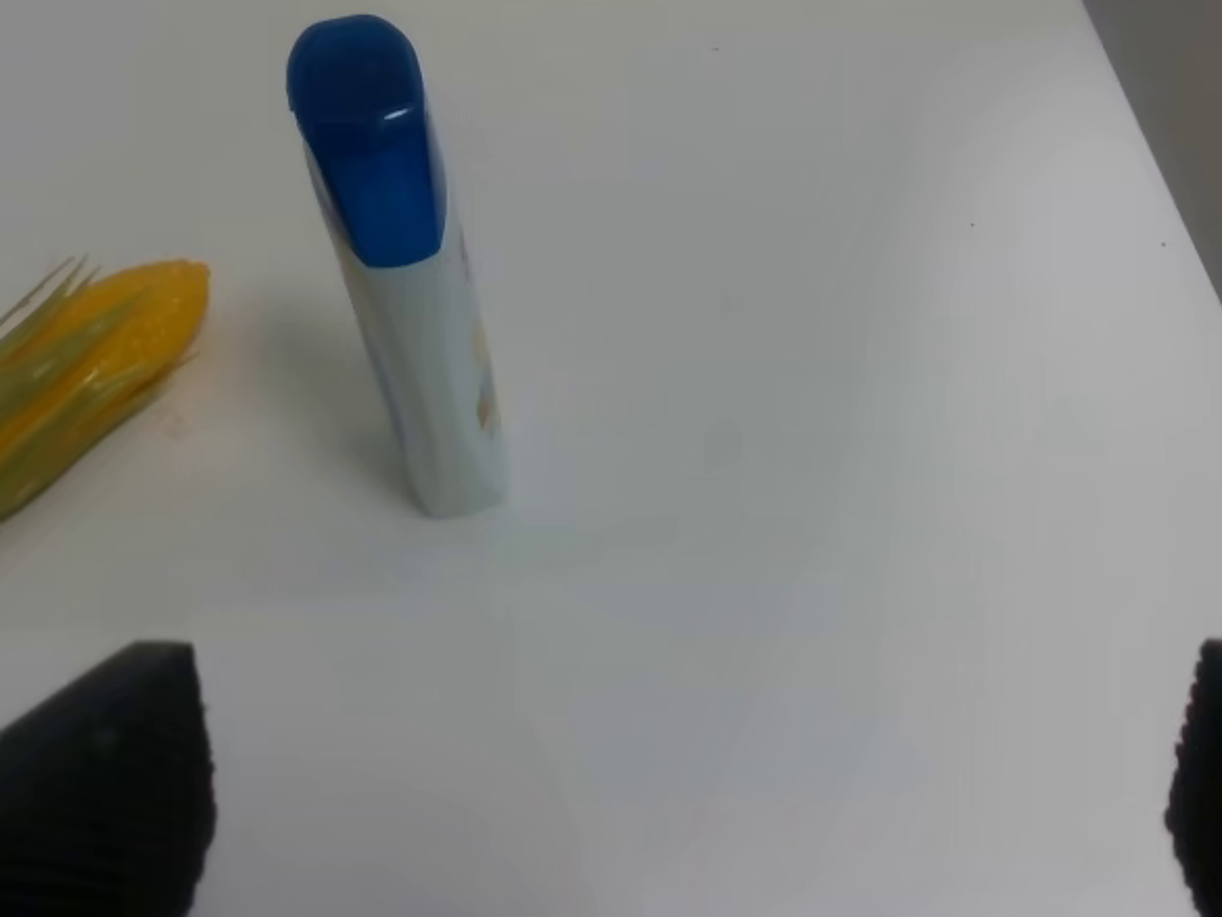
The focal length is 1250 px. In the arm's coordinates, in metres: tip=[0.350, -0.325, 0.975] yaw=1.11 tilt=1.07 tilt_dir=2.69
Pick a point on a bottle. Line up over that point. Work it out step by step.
Bottle: at (400, 268)
Where the gripper would land: below the image
Offset right in the image ≈ -0.074 m
Offset up in the image ≈ 0.182 m
Image right, in the arm's axes = (cos(yaw), sin(yaw)) = (cos(1.11), sin(1.11)) = (0.445, 0.896)
Image up, in the arm's axes = (-sin(yaw), cos(yaw)) = (-0.896, 0.445)
Move = offset right × image right + offset up × image up = -0.074 × (0.445, 0.896) + 0.182 × (-0.896, 0.445) = (-0.196, 0.015) m
Goal = tip + move = (0.350, -0.325) + (-0.196, 0.015) = (0.154, -0.310) m
Length of the move = √((-0.196)² + 0.015²) = 0.197 m
Lined up already (within 0.02 m)? 0.197 ≥ 0.02, so no
